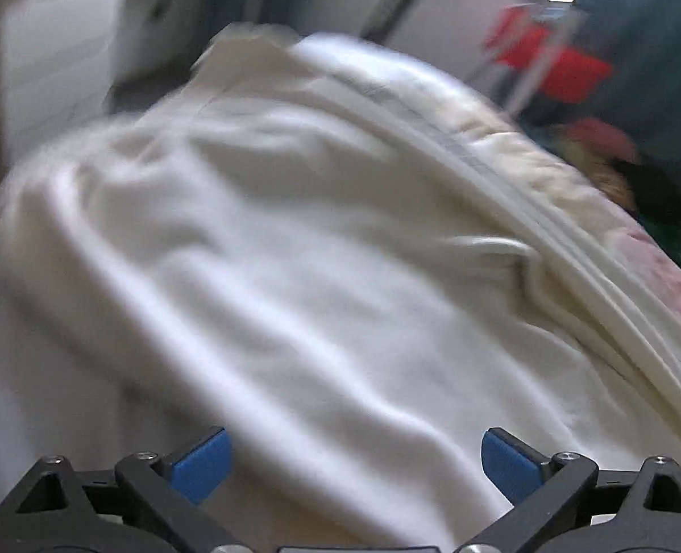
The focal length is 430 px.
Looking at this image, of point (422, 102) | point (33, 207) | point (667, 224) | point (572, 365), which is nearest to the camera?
point (33, 207)

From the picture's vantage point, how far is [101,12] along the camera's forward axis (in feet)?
2.573

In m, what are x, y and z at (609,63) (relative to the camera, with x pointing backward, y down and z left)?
(-1.203, -0.840, -0.982)

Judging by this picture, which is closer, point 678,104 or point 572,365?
point 572,365

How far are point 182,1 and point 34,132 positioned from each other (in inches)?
42.55

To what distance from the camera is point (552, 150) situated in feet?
4.079

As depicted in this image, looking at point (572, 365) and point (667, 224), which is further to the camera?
point (667, 224)

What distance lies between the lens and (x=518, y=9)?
41.32 inches

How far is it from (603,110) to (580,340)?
1.446 metres

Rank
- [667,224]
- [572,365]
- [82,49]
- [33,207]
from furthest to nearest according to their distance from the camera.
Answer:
[667,224] > [82,49] > [572,365] > [33,207]

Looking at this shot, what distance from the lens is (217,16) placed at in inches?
61.40

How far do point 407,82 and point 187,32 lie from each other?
1.603m

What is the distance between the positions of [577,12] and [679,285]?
2.640 ft

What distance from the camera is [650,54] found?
1.097 m

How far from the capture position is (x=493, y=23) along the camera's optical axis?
1.405 m

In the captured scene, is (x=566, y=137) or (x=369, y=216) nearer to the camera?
(x=369, y=216)

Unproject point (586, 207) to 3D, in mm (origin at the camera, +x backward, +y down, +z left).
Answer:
(-549, -112, -363)

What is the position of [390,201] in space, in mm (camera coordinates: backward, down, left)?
(-346, -63, -41)

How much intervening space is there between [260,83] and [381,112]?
4.93 inches

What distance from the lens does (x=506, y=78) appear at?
3.703 feet

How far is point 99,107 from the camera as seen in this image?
3.275 ft

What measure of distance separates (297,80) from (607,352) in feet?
1.304

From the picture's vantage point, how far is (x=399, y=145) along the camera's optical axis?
14.37 inches
